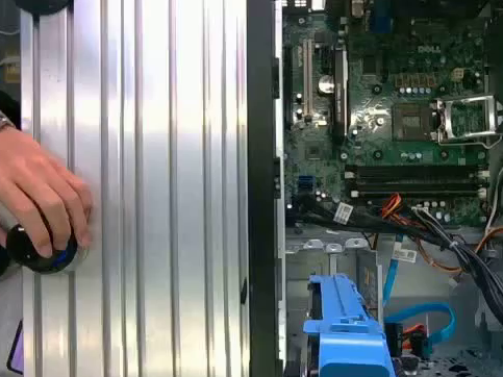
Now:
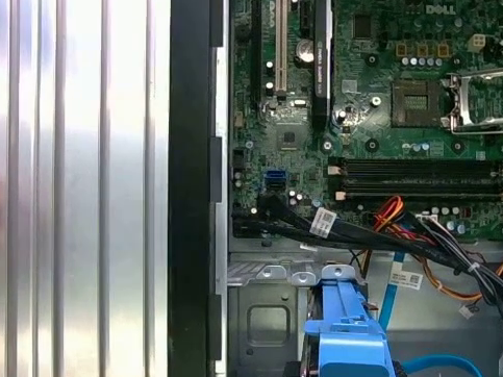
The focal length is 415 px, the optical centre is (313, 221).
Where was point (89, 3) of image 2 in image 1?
[159, 50]
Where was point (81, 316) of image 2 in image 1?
[158, 289]
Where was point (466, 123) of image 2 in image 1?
[449, 136]
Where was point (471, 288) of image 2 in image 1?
[454, 263]
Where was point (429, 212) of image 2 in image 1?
[422, 205]
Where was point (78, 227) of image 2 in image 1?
[154, 221]
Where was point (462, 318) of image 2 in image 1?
[450, 287]
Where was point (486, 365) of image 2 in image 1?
[470, 323]
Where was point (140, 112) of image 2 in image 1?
[199, 133]
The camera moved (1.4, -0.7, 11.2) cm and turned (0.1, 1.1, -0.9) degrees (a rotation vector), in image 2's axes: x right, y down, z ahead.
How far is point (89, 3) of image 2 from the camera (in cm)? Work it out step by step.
In image 1: (159, 50)
Lens distortion: small
Without the rotation = (159, 50) rotated by (-0.1, -1.1, 0.9) degrees = (153, 47)
Shift in x = 153 − 89 = 64 px
Pixels from centre = 153 − 313 = -160 px
Depth = (focal length × move right − pixels from centre × move ahead) / shift = (415 × 1.4 − (-160) × 11.2) / 64 = (581 − (-1792)) / 64 = 2373 / 64 = 37.1 cm
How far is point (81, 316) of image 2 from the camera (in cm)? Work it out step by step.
In image 1: (158, 289)
Lens distortion: small
Without the rotation = (158, 289) rotated by (-0.1, -1.1, 0.9) degrees = (148, 288)
Shift in x = 148 − 81 = 67 px
Pixels from centre = 148 − 313 = -165 px
Depth = (focal length × move right − pixels from centre × move ahead) / shift = (415 × 1.4 − (-165) × 11.2) / 67 = (581 − (-1848)) / 67 = 2429 / 67 = 36.3 cm
